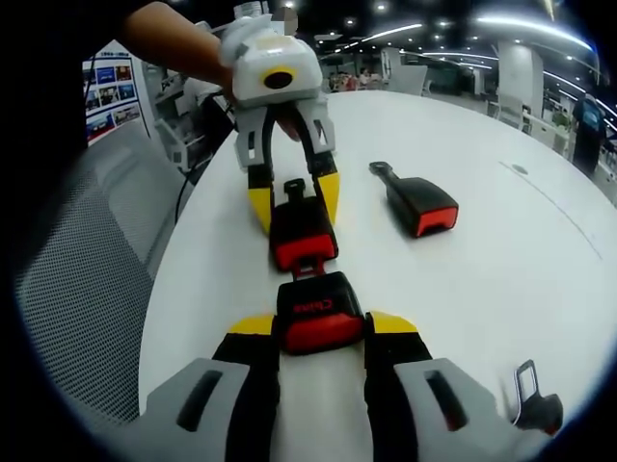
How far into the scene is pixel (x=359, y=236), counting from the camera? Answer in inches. roughly 7.4in
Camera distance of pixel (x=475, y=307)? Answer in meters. roughly 0.111m
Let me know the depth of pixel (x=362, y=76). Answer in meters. roughly 3.992m
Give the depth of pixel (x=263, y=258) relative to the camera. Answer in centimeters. roughly 18.5cm
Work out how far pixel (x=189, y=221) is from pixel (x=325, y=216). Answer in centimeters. roughly 20.7cm
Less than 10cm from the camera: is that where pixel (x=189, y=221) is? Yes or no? no
